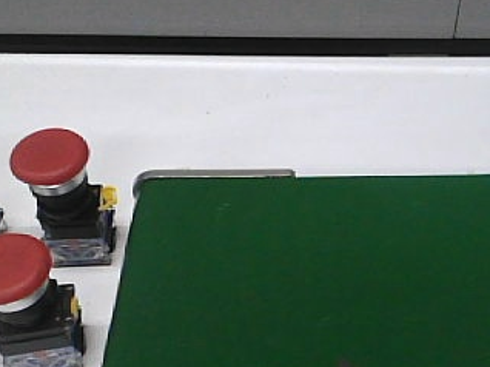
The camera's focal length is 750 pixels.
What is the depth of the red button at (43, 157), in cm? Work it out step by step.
Actual span: about 3.6 cm
Edges: (11, 157), (87, 157)
Span in pixels = 87 - 11 = 76 px
Depth = focal length * actual span / span in pixels = 750 * 3.6 / 76 = 35.5 cm
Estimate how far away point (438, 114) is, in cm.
50.3
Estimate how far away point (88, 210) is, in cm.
40.0
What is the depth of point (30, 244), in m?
0.337
